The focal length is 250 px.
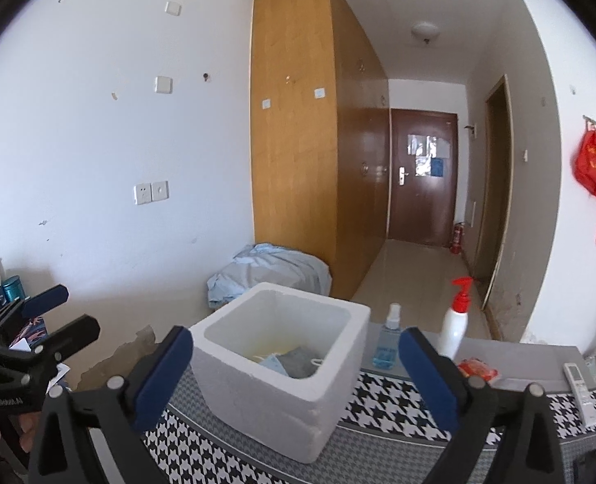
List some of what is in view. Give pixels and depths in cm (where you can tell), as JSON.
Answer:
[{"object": "blue face mask", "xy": [272, 363], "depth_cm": 29.0}, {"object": "grey cloth", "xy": [301, 357], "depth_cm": 33.1}, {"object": "red packet", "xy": [477, 369], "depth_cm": 31.8}, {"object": "blue spray bottle", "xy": [389, 338], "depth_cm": 37.7}, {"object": "white remote", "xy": [579, 391]}]

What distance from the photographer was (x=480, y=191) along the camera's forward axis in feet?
7.36

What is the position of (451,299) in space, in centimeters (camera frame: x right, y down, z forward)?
(140.6, 50.8, 192.9)

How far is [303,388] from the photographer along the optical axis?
18.7cm

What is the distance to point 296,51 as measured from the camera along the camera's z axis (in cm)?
119.9

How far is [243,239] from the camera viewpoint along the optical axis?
1.60 m

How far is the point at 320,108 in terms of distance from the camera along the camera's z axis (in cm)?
125.9

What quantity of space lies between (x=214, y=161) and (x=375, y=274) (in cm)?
192.4

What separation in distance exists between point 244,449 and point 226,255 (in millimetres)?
1292

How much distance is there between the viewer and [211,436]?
257mm

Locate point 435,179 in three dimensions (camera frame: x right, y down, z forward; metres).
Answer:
(1.977, -0.931, 3.150)

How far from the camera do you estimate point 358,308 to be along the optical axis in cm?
31.1

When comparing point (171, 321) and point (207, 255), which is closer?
point (171, 321)

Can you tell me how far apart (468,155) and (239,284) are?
3472 millimetres

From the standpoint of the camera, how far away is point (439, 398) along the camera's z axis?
0.208 feet

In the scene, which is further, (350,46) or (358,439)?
(350,46)

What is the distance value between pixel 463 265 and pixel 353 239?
73.27 inches

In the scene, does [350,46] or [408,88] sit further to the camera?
[408,88]
